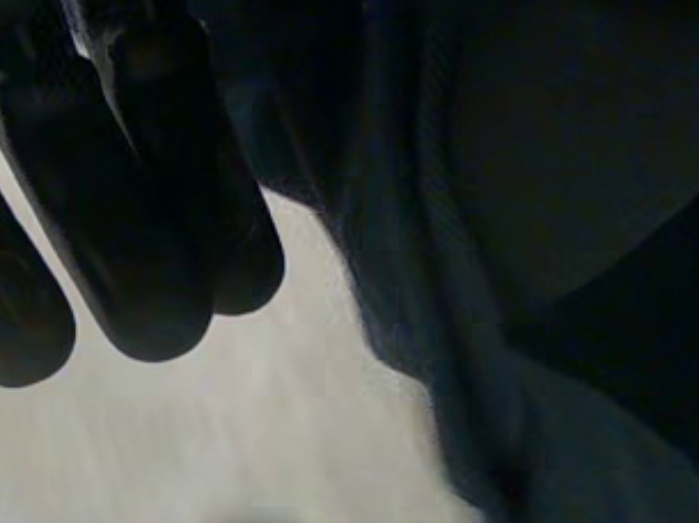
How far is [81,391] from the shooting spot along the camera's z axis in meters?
0.581

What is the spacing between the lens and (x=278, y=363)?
0.602m

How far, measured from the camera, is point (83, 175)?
0.424 feet

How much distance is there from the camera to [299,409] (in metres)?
0.590

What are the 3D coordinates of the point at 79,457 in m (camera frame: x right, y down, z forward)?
(-0.176, 0.127, 0.563)

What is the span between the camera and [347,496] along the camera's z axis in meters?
0.570

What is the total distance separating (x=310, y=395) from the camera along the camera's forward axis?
59.5cm

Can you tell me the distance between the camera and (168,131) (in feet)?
0.445

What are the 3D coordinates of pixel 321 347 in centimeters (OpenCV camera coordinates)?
(-1.9, 5.9, 60.9)

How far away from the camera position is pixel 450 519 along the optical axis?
0.572 m

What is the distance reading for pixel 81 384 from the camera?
22.93 inches
